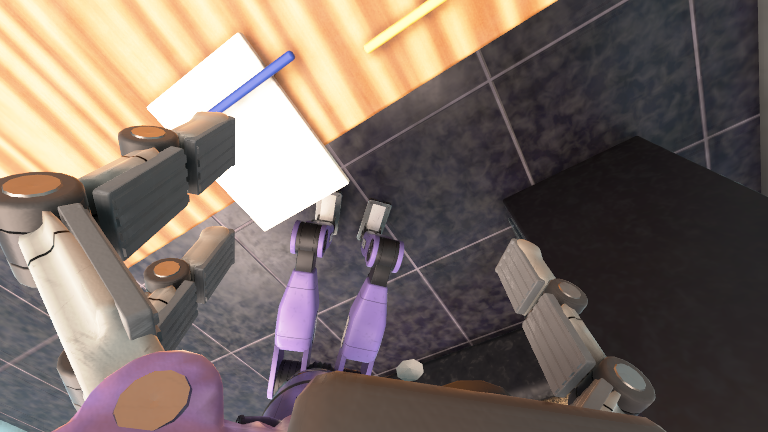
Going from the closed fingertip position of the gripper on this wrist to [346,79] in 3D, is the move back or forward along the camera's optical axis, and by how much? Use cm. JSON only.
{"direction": "forward", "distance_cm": 24.7}

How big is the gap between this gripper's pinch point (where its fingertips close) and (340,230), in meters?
1.280

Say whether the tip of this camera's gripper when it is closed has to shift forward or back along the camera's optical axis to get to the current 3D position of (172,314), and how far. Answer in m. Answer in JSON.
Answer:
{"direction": "back", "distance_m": 0.042}

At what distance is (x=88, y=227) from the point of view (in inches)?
2.43

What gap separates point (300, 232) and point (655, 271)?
88.4 centimetres

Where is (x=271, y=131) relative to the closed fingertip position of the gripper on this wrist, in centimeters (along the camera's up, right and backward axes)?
(11.5, -14.2, -26.9)

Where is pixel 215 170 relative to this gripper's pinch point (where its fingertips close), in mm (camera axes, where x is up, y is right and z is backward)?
(22, -58, 34)

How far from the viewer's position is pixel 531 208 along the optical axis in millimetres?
1193

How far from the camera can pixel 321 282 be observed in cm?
157.6

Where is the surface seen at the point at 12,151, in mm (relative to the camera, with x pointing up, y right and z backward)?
(89, -514, -453)

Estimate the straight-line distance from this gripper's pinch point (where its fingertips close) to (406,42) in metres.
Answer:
0.308

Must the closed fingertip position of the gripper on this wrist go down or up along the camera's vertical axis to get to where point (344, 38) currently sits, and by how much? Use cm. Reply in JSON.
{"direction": "up", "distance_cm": 21.1}

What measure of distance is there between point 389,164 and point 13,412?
309.1cm

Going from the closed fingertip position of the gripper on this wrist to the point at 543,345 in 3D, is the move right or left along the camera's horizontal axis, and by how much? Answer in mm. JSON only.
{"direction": "right", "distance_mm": 62}

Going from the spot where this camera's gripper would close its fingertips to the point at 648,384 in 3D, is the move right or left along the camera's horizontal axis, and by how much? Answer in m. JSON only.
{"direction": "right", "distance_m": 0.083}

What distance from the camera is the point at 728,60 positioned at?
1.063 meters

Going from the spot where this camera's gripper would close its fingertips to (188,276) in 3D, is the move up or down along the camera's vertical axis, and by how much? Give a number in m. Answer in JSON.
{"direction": "down", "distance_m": 0.018}

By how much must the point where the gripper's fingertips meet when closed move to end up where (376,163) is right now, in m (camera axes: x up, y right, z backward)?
(0.207, -0.025, -1.103)

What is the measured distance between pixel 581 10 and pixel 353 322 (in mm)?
1148

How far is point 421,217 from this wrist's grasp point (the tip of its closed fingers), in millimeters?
1239
